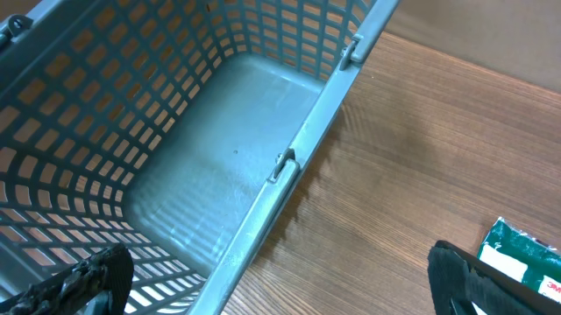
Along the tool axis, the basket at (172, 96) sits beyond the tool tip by 37 cm.
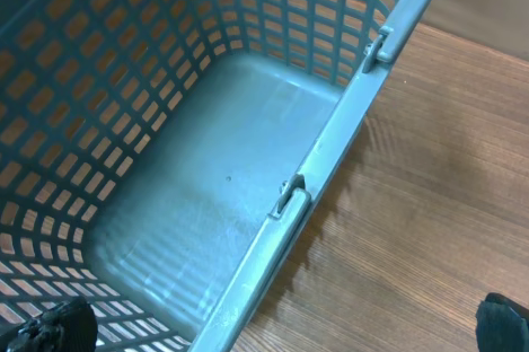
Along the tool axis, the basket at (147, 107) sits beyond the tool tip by 37 cm.
